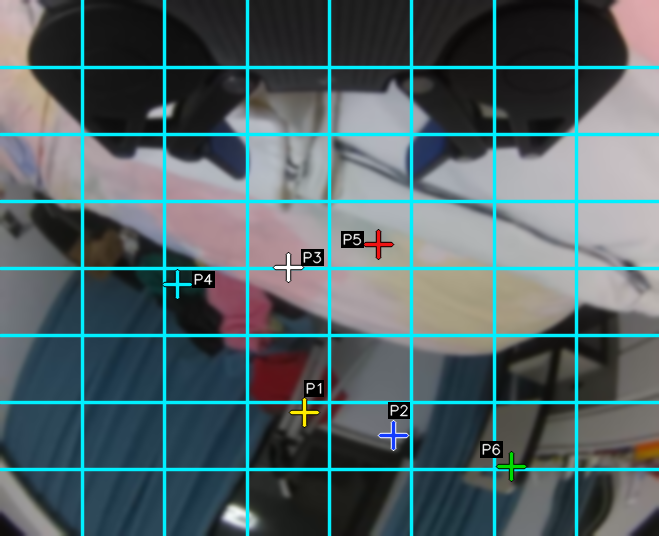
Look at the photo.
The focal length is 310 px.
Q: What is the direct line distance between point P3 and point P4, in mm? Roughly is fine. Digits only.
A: 965
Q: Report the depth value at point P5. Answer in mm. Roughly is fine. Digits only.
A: 373
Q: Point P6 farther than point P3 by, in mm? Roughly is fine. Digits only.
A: 233
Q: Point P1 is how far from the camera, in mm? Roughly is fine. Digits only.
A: 961
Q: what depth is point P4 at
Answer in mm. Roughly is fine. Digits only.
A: 1247
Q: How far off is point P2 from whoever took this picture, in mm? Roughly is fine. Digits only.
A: 1449
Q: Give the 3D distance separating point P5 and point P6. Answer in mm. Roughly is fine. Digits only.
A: 1056
